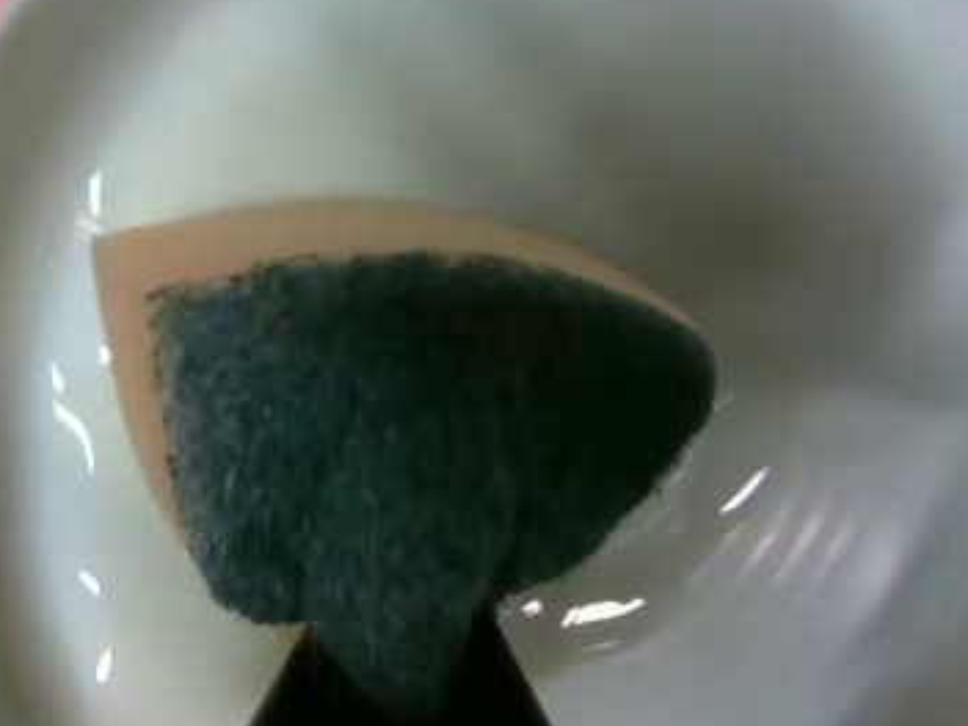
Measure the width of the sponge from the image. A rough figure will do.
around 0.06 m
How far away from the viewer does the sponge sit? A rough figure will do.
around 0.08 m
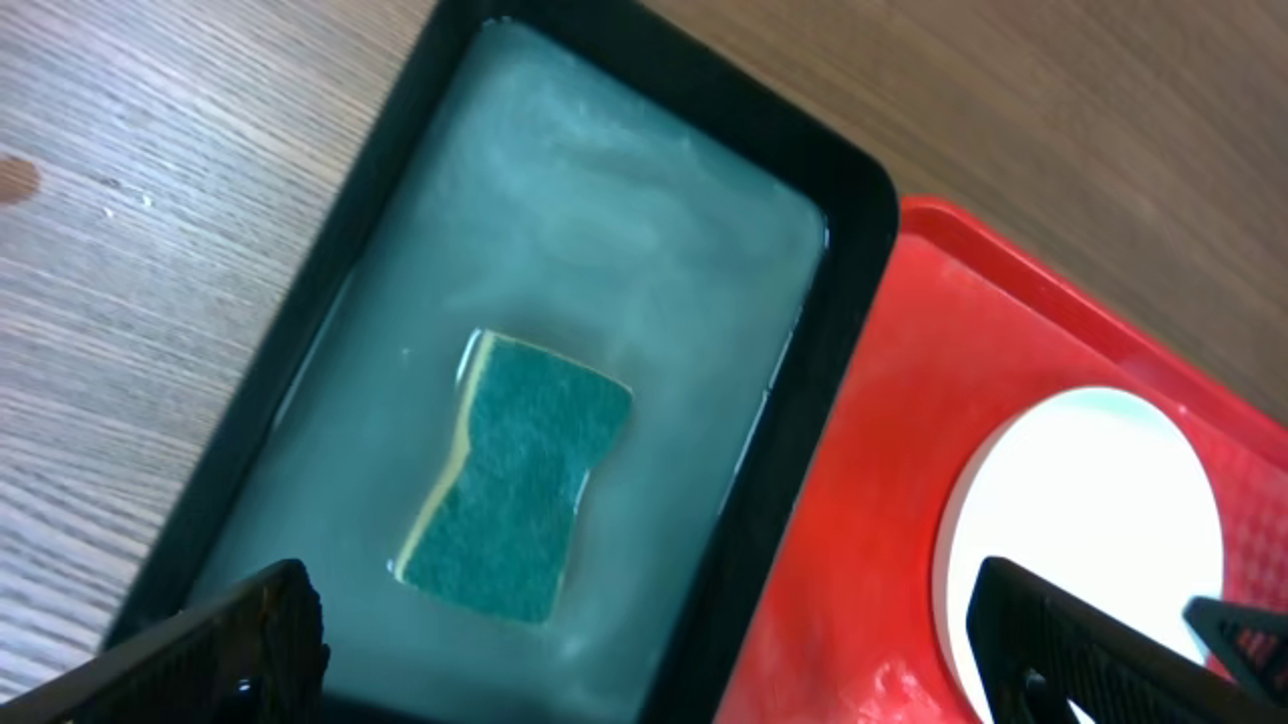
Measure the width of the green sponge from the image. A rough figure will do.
around 0.05 m
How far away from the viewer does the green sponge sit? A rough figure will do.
around 0.23 m
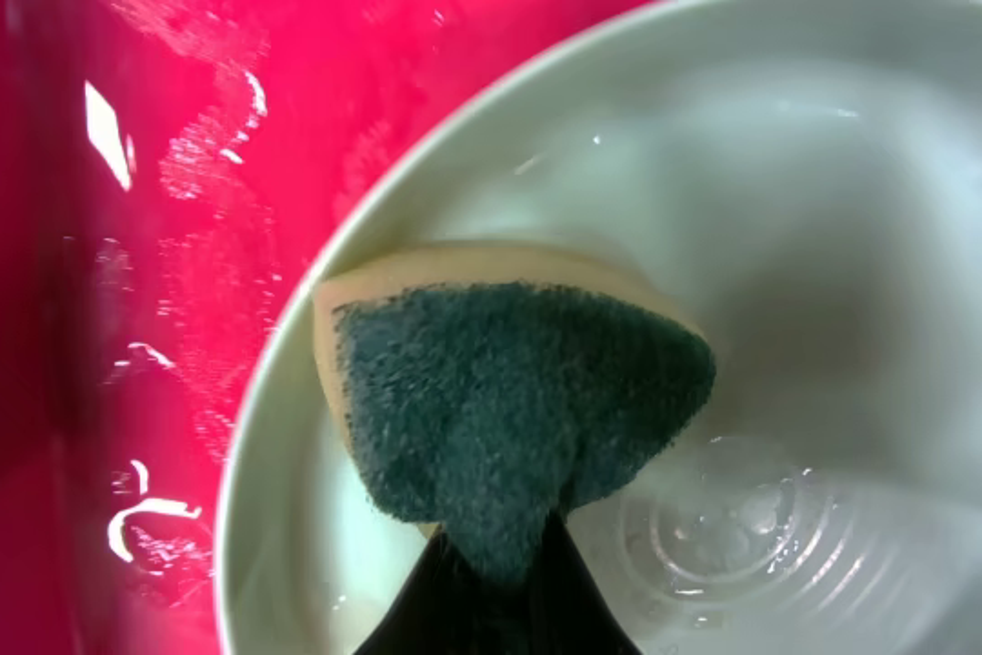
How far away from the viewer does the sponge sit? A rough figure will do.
around 0.08 m
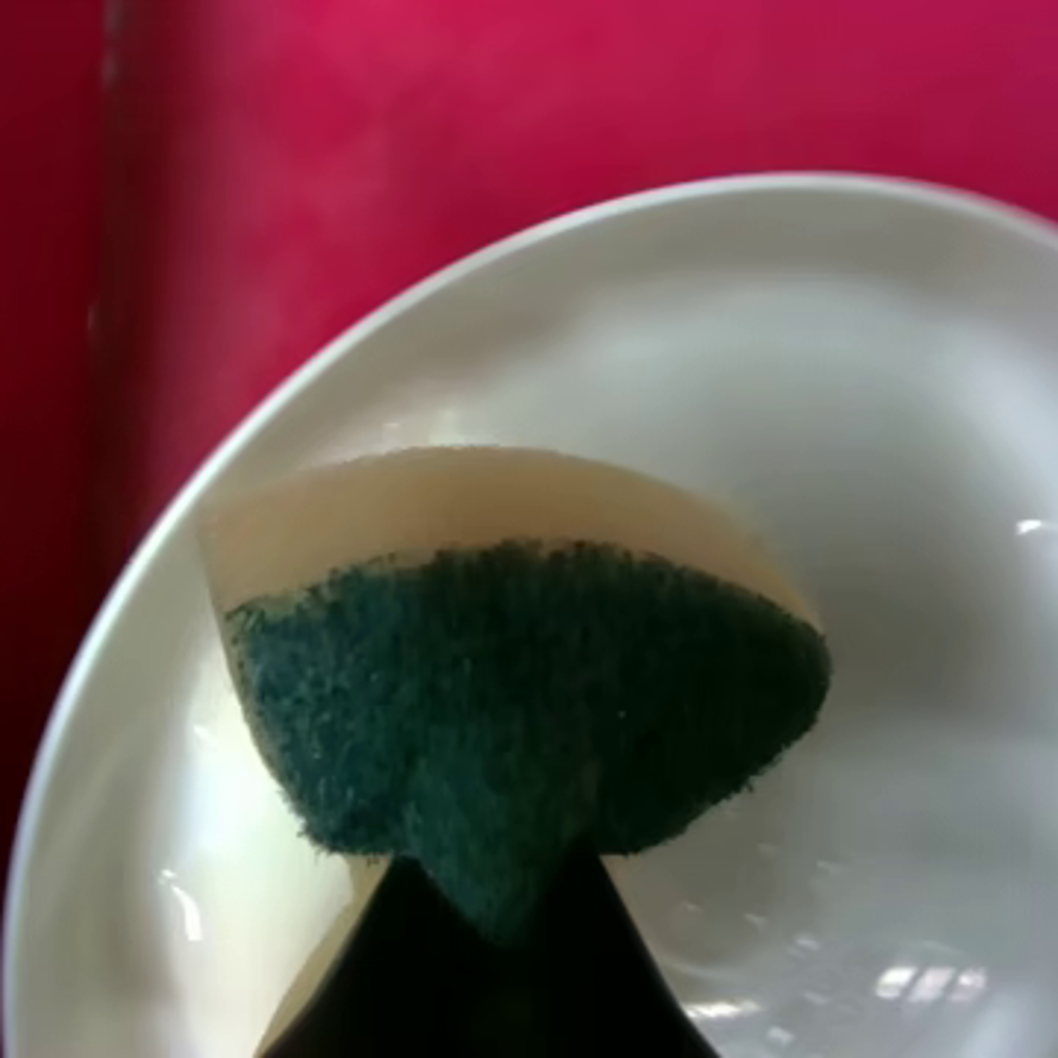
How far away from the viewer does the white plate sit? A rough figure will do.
around 0.13 m
